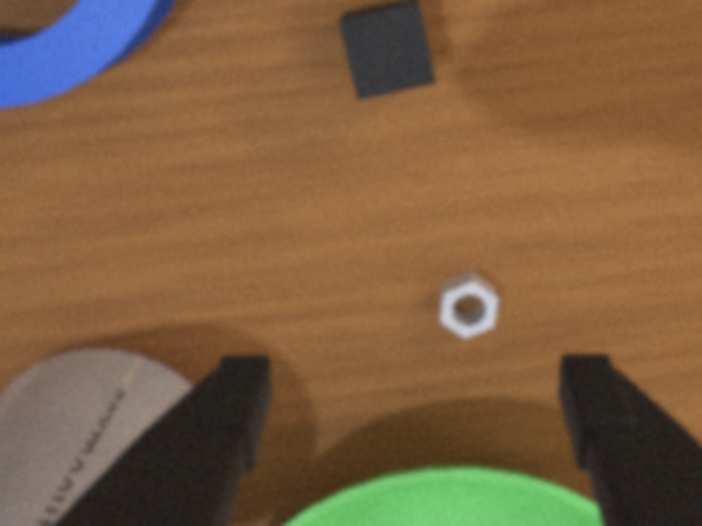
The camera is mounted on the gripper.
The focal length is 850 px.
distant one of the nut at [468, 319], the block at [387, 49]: nut
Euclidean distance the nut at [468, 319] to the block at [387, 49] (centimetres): 9.0
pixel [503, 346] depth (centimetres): 26.8
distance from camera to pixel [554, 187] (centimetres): 24.7
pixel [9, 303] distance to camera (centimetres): 27.1
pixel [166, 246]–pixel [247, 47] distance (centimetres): 6.6
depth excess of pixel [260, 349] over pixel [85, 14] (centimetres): 6.1
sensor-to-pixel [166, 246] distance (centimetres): 26.1
